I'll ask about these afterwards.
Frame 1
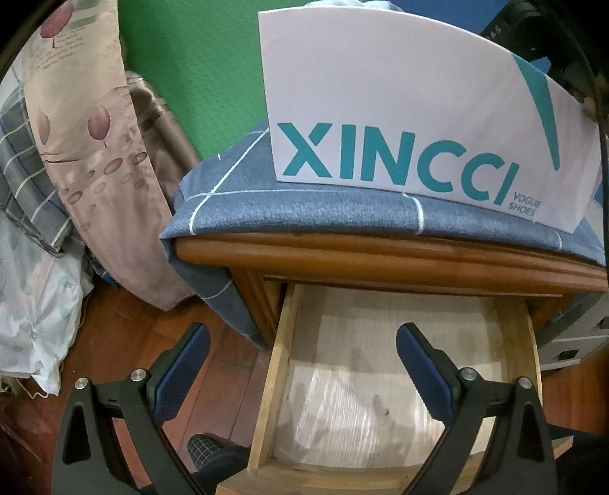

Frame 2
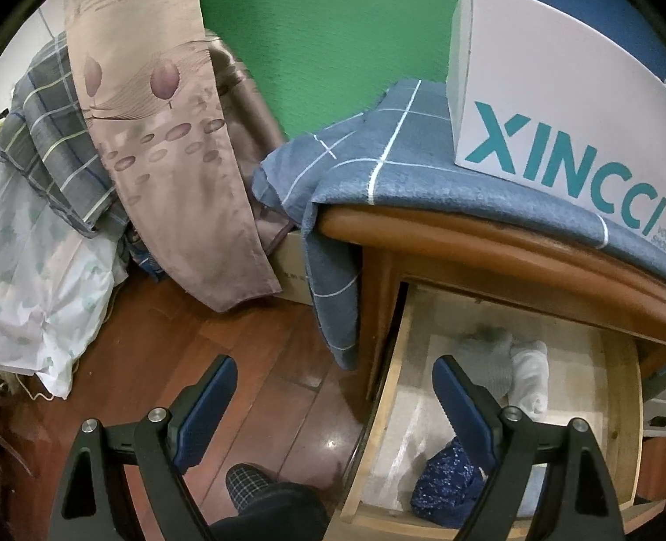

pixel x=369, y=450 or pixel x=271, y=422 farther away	Pixel x=271, y=422
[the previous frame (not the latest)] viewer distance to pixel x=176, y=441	394 millimetres
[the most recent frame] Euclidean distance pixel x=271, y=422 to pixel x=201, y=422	506 millimetres
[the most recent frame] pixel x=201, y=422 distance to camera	72 millimetres
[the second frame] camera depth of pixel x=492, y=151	126 millimetres
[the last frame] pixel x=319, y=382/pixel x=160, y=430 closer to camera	Pixel x=160, y=430
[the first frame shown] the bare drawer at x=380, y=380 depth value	269 millimetres
